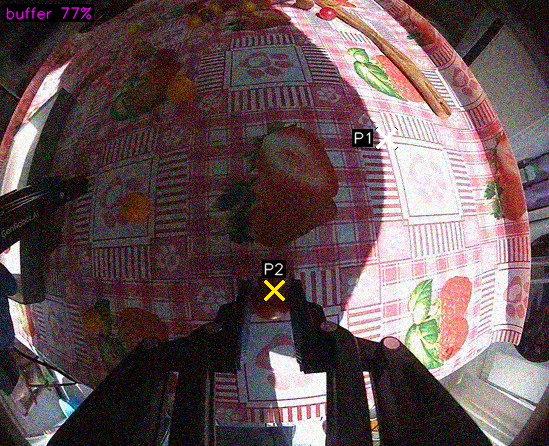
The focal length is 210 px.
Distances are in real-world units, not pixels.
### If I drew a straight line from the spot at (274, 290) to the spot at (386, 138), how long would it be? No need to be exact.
14 cm.

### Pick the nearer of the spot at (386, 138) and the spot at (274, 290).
The spot at (274, 290).

